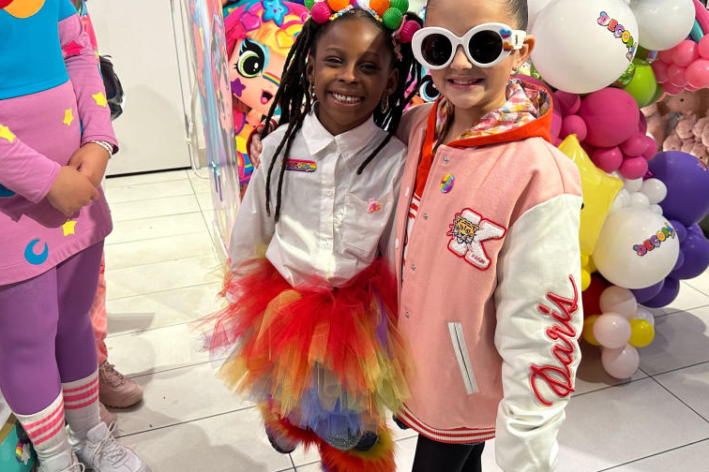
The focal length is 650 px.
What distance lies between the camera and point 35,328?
4.74 ft

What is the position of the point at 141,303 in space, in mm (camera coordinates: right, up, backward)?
(-882, -280, -2758)

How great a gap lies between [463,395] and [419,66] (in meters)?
0.60

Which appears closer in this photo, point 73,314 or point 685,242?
point 73,314

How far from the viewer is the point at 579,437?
196 centimetres

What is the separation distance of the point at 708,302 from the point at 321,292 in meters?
2.12

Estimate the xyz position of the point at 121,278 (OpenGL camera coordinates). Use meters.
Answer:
(-1.04, -0.19, -2.97)

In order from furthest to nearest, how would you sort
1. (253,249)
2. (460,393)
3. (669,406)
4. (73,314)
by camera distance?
(669,406) > (73,314) > (253,249) > (460,393)

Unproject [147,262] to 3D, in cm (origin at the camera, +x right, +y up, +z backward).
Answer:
(-97, -12, -312)

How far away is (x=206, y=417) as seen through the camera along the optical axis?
2.09 metres

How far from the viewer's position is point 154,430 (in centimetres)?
204

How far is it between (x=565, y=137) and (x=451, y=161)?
3.29 feet

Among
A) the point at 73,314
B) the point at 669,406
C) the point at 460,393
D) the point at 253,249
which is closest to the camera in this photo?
the point at 460,393

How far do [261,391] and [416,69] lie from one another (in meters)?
0.68

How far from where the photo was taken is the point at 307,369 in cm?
117

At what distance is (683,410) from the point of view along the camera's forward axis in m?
2.07

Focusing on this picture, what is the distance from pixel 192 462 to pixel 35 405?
0.54 meters

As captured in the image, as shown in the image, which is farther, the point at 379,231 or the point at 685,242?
the point at 685,242

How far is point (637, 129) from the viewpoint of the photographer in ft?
6.32

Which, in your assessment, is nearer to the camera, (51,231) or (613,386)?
(51,231)

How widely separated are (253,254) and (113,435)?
1026mm

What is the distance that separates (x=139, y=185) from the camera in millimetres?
4241

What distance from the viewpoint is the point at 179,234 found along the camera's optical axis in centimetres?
344
